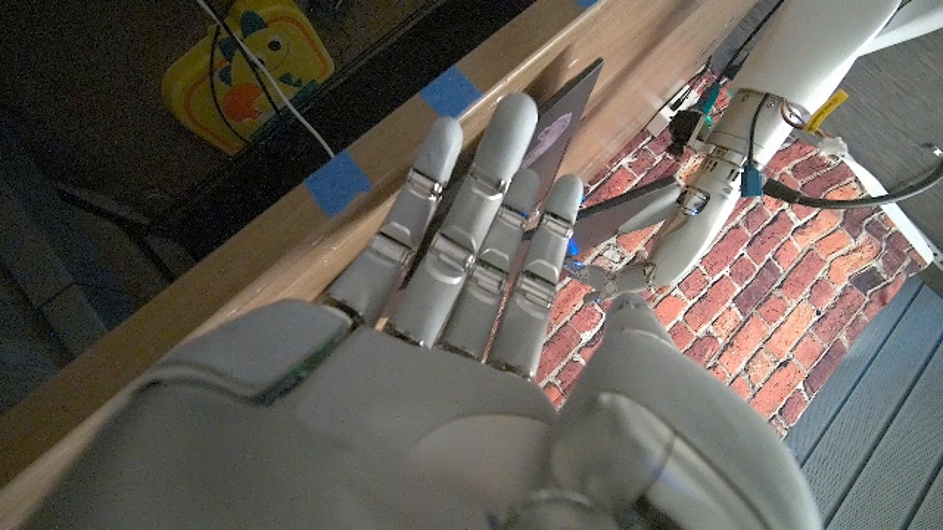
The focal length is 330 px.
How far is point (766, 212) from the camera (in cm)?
99.4
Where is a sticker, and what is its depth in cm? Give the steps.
Location: (339, 181)
Endpoints: (315, 201), (359, 168)
Apparent span = sqrt((359 - 315)**2 + (201 - 168)**2) = 55 px
Real span ~ 2.3 cm
Distance = focal length * real span / apparent span = 330 * 2.3 / 55 = 13.8 cm
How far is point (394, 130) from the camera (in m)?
0.149
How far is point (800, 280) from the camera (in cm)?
96.3
